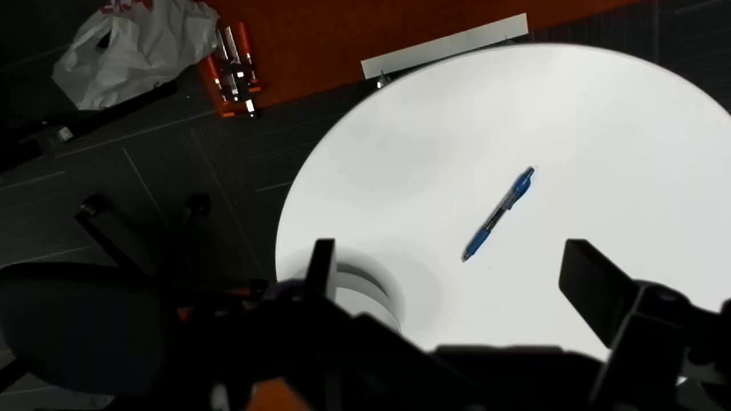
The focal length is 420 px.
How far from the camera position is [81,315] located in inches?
42.38

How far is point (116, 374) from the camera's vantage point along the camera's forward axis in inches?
45.31

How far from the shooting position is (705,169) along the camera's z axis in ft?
1.43

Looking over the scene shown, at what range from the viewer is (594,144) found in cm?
43.6

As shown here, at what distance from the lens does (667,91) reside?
1.337ft

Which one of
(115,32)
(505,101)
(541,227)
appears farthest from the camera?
(115,32)

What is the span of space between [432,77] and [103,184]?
138.5 cm

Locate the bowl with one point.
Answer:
[361,299]

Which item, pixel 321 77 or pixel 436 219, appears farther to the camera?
pixel 321 77

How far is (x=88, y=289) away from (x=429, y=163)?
99.2 centimetres

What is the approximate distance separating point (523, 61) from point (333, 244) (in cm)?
34.5

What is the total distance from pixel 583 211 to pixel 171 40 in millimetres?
957

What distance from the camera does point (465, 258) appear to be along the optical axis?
1.648ft

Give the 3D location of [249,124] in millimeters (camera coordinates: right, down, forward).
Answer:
(-365, -254, 1279)

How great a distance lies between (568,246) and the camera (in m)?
0.16

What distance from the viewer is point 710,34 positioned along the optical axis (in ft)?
3.51

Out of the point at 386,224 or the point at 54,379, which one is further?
the point at 54,379

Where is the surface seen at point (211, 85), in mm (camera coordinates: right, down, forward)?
(-459, -355, 1225)
